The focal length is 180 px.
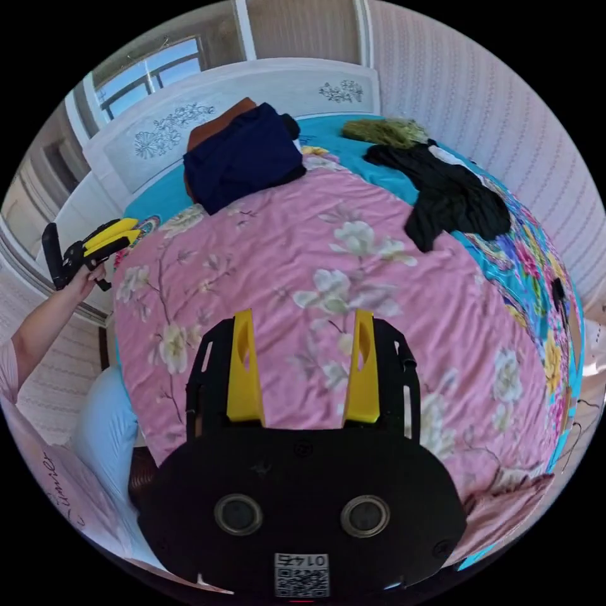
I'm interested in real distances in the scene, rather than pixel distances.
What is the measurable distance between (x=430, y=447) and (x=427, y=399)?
75mm

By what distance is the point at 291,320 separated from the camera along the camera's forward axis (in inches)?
9.87

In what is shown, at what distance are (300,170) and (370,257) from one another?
305 millimetres

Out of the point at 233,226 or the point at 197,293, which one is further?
the point at 233,226

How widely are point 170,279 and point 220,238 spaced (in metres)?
0.13

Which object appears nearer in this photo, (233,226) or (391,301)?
(391,301)

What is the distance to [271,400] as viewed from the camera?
21.5cm

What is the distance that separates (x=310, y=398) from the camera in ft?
0.70

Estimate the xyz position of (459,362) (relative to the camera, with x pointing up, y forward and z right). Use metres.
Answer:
(-0.078, 0.196, 0.232)

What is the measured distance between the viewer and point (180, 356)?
236 mm

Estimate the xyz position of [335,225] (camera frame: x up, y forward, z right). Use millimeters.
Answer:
(157, 304, 57)

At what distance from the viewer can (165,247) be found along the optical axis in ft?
1.07

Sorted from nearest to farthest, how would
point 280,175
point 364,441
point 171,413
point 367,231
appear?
1. point 364,441
2. point 171,413
3. point 367,231
4. point 280,175

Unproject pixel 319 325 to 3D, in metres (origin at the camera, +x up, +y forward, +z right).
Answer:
(-0.021, 0.246, 0.020)

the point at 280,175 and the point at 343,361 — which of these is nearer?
the point at 343,361

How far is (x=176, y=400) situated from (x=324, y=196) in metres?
0.48

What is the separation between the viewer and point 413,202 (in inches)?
13.17

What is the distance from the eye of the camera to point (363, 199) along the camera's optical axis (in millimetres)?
332

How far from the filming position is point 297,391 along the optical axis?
218 mm

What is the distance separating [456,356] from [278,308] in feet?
0.92

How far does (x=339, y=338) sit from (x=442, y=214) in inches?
14.87

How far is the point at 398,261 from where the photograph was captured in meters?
0.27

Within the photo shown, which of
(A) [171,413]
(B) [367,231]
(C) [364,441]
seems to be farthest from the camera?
(B) [367,231]
